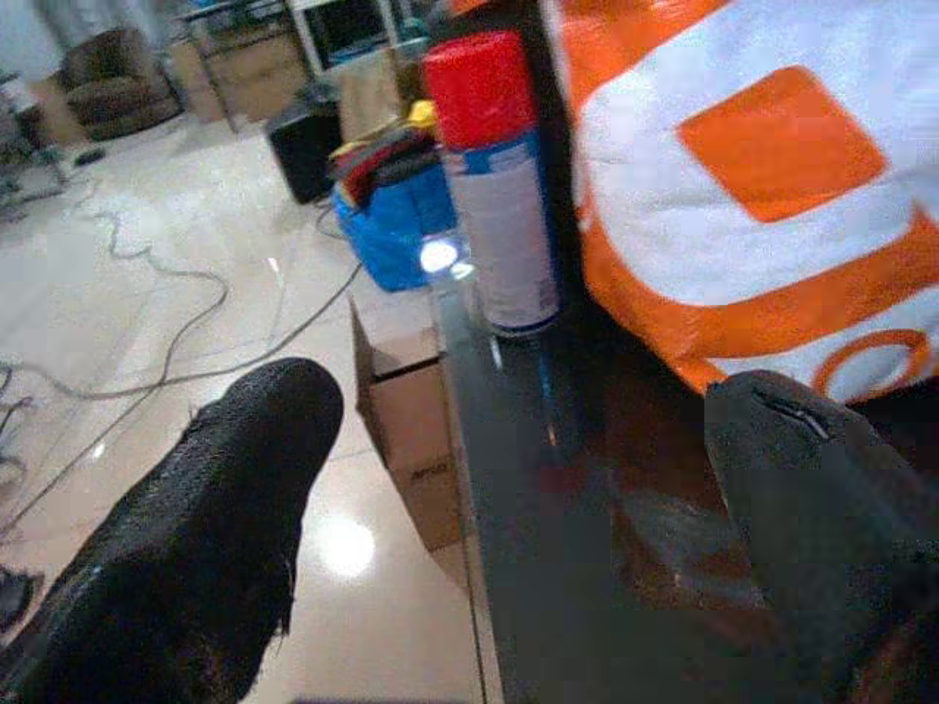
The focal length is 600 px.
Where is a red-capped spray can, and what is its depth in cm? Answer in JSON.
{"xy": [477, 81], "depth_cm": 33.5}
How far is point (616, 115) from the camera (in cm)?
27.2
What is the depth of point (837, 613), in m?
0.066
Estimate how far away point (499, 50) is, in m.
0.324
